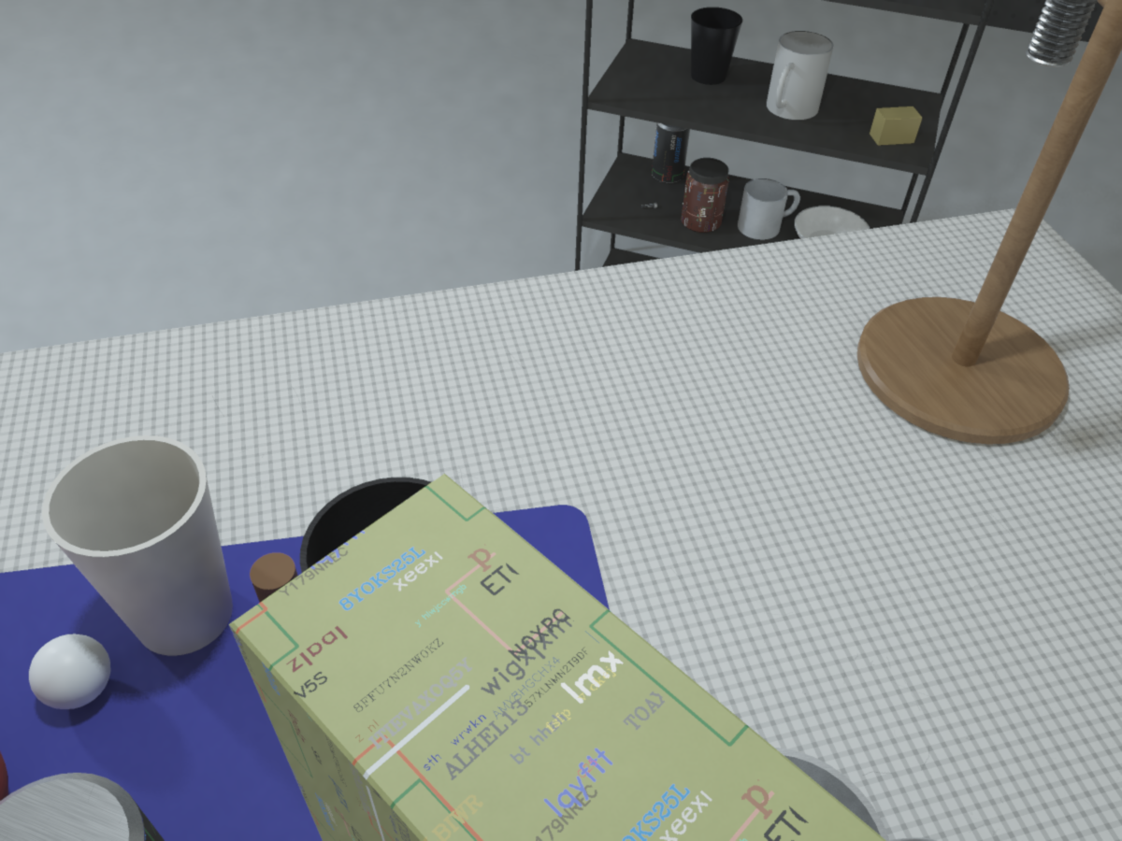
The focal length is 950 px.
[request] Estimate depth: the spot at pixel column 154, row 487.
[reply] Somewhere near 50.3 centimeters.
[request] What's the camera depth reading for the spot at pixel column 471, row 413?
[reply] Its depth is about 65.1 centimeters.
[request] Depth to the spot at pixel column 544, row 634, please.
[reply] 19.4 centimeters, roughly.
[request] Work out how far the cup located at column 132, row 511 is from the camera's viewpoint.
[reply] That's 50.7 centimeters.
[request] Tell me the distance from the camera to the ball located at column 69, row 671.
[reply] The depth is 47.4 centimeters.
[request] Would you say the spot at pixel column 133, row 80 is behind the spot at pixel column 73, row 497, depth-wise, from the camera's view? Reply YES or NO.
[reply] YES
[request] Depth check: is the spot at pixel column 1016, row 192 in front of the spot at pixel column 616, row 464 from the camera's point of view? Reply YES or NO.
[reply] NO
